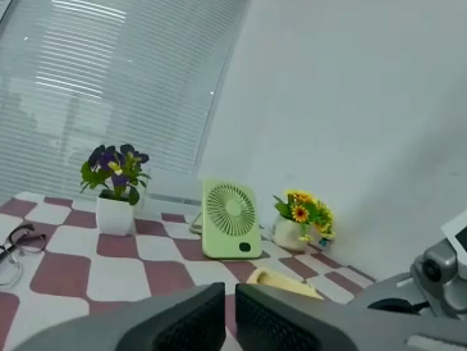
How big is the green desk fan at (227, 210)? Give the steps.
Real size ~ 15.4 cm
Edges: (227, 182), (227, 258)
Apparent size = 258 - 182 = 76 px
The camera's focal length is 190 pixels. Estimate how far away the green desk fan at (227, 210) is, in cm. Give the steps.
Distance = focal length * real size / apparent size = 190 * 15.4 / 76 = 38.5 cm
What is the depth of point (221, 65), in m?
0.83
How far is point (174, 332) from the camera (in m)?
0.06
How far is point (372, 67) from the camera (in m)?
0.49
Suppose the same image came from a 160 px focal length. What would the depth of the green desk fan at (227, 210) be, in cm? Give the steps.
Distance = focal length * real size / apparent size = 160 * 15.4 / 76 = 32.4 cm
